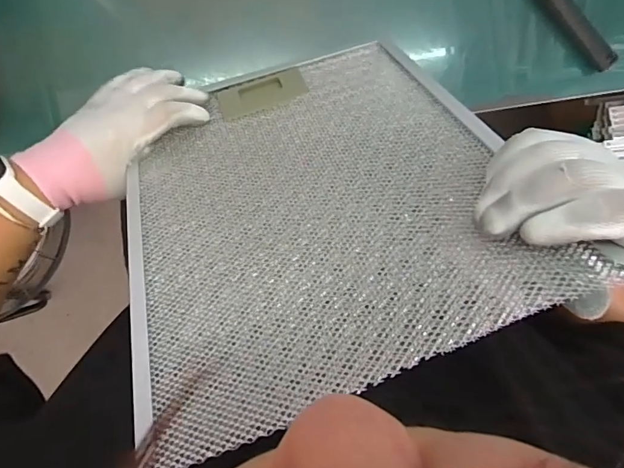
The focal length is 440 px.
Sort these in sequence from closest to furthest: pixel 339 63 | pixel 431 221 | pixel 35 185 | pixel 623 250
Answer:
1. pixel 623 250
2. pixel 431 221
3. pixel 35 185
4. pixel 339 63

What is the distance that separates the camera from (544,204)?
0.753 feet

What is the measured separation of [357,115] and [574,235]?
20.7cm

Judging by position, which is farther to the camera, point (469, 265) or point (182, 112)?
point (182, 112)

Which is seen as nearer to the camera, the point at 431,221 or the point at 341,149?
the point at 431,221

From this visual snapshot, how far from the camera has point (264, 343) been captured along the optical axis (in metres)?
0.27

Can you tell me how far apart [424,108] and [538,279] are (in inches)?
7.14

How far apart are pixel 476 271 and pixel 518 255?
0.076ft

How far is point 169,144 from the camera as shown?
0.40 m

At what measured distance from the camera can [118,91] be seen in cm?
38.9

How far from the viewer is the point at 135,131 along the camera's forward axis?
0.38m

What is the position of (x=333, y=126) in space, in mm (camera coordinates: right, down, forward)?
(18, -93, 376)

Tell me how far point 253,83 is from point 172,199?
15.9cm

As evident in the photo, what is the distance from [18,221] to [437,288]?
0.33 metres

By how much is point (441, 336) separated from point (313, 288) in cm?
8.6

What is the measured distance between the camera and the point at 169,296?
0.30 meters

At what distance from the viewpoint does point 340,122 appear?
1.237 feet

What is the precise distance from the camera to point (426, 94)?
36.8 cm

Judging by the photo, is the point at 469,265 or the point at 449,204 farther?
the point at 449,204

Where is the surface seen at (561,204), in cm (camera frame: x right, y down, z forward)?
(12.4, -1.5, 22.6)

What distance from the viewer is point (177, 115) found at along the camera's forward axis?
1.256ft

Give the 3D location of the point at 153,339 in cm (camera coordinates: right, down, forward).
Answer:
(-10.3, 6.8, 28.3)

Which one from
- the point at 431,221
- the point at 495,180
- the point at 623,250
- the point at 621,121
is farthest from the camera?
the point at 621,121
